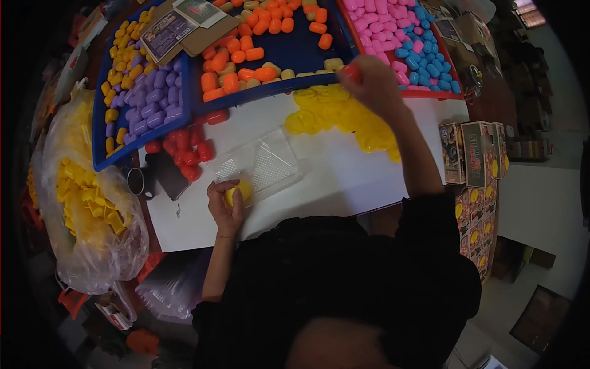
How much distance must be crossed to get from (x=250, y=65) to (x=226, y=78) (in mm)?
88

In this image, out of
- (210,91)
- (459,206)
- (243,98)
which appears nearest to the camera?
(210,91)

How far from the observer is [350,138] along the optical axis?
43.6 cm

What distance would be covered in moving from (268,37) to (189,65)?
0.706 feet

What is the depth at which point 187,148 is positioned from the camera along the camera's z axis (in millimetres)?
348

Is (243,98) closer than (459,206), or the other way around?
(243,98)

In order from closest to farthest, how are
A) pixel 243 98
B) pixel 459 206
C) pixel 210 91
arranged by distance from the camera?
1. pixel 210 91
2. pixel 243 98
3. pixel 459 206

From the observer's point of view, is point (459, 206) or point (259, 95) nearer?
point (259, 95)

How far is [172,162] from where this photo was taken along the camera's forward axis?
35.6 centimetres

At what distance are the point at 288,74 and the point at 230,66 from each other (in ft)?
0.455

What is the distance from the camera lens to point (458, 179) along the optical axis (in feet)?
1.406

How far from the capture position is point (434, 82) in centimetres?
42.4

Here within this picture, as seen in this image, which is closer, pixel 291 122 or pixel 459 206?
pixel 291 122

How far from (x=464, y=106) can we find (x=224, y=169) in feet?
2.631

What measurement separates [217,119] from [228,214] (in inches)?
8.32

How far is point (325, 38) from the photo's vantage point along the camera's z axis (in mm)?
370

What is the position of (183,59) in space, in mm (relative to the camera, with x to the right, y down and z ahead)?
(-277, -276, 281)

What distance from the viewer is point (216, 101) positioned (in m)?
0.335

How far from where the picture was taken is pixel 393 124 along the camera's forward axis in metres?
0.261

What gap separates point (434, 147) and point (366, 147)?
25.6 cm

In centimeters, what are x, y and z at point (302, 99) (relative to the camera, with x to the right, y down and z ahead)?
(-1.2, -18.7, 39.0)

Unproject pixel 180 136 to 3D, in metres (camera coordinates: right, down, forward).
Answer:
(-0.273, -0.102, 0.328)

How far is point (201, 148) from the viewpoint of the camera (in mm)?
358
